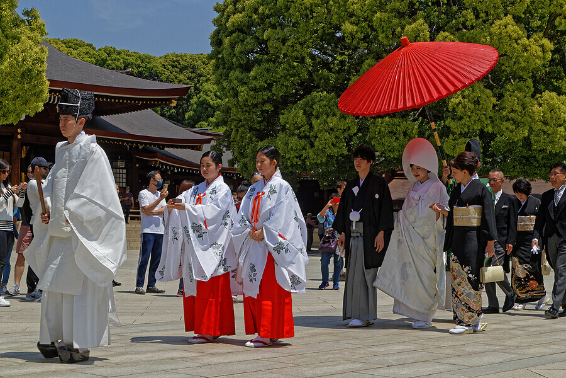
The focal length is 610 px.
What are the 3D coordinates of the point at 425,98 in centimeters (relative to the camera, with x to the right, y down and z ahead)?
(139, -88, 589)

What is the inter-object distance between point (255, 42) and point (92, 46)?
102 feet

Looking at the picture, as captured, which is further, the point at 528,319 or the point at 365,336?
the point at 528,319

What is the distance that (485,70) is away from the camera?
590 centimetres

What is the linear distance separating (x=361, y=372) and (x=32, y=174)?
19.5 ft

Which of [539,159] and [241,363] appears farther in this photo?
[539,159]

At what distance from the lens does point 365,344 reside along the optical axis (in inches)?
208

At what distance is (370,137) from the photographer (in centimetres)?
1917

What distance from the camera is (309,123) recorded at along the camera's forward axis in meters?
20.5

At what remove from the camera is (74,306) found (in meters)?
4.41

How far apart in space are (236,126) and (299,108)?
9.48 feet

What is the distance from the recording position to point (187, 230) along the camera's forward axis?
18.1ft

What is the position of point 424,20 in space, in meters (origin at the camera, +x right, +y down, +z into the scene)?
(4.57, -5.42, 19.48)

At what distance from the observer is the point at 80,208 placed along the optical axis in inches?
177

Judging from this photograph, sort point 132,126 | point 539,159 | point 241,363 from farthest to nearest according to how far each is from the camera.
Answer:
point 132,126 > point 539,159 > point 241,363

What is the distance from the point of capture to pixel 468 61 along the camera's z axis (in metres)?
6.15

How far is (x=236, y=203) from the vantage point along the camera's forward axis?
32.9 feet

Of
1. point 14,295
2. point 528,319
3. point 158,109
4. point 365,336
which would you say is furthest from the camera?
point 158,109

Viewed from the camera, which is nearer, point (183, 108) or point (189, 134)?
point (189, 134)

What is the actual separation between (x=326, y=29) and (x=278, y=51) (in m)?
1.78

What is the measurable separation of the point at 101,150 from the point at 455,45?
393cm

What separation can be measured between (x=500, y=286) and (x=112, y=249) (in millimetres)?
5313

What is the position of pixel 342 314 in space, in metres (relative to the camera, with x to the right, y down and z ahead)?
(0.72, 1.52, 7.35)
